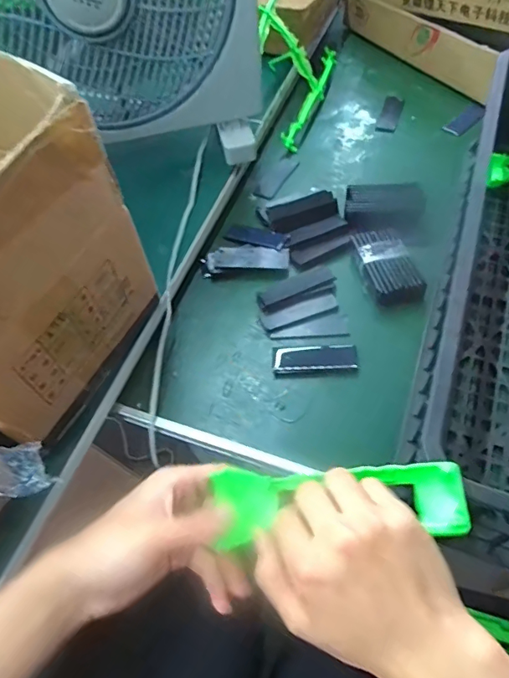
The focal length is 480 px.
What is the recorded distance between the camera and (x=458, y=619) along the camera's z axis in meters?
0.247

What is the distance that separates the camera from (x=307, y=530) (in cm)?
27.2

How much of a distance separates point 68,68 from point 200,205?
220 millimetres

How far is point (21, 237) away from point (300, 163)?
517 millimetres

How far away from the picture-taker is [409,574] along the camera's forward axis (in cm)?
25.2

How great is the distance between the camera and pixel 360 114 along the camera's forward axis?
796mm

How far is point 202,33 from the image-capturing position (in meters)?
0.586

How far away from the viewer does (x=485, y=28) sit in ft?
2.467

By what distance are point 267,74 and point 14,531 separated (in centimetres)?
77.4

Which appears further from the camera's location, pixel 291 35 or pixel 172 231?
pixel 291 35

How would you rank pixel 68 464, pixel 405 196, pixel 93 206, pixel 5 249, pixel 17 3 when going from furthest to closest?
pixel 405 196 → pixel 17 3 → pixel 68 464 → pixel 93 206 → pixel 5 249

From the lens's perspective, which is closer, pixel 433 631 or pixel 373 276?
pixel 433 631

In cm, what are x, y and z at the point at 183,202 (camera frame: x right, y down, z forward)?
(-9.6, -18.5, 65.0)

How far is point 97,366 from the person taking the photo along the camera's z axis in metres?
0.486

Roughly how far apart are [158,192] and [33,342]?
0.348m

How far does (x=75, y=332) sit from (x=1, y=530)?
18.3 centimetres

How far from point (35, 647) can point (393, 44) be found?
1004 mm

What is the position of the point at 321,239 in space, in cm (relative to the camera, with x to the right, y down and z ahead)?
(8.8, -13.0, 62.6)

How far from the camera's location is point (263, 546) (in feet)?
0.945

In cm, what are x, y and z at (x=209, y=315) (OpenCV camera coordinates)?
(-5.4, -2.8, 58.1)

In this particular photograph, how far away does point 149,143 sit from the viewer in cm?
71.7

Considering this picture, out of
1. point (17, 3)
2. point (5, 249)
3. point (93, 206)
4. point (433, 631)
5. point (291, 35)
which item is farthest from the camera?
point (291, 35)
